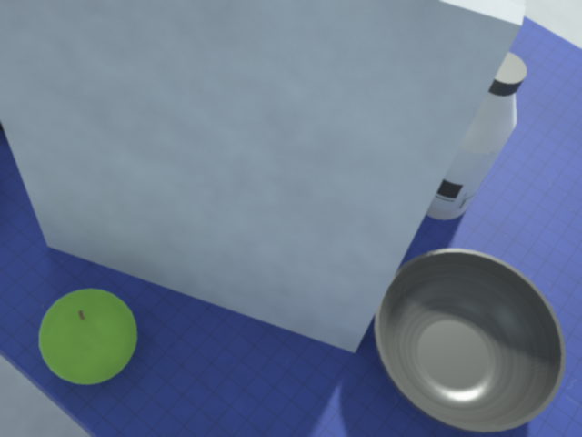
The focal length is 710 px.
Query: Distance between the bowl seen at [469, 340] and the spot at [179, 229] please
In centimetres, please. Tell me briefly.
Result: 24.0 centimeters or so.
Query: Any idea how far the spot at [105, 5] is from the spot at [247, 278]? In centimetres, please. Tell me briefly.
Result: About 22.5 centimeters.
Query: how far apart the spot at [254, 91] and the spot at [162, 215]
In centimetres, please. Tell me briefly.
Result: 15.1 centimeters
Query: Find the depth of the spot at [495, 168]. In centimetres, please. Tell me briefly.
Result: Around 63.7 centimeters.
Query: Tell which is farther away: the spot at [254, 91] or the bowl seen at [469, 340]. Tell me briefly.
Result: I think the bowl seen at [469, 340].
